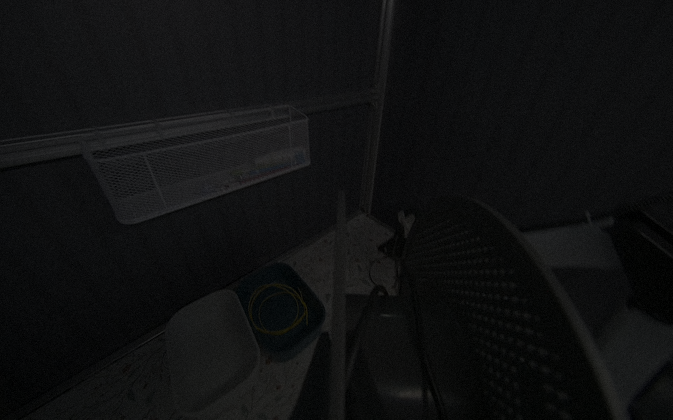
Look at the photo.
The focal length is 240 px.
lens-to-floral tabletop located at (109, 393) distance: 499 mm
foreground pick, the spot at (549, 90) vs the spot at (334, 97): the spot at (549, 90)
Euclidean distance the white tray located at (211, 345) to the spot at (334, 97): 712 mm
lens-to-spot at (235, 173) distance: 494 mm
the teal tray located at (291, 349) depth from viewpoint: 519 mm
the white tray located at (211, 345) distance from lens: 579 mm
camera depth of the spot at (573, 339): 62 mm
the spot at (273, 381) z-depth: 527 mm
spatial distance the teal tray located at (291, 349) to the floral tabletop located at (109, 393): 390 mm
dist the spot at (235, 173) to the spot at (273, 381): 436 mm
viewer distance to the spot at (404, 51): 735 mm
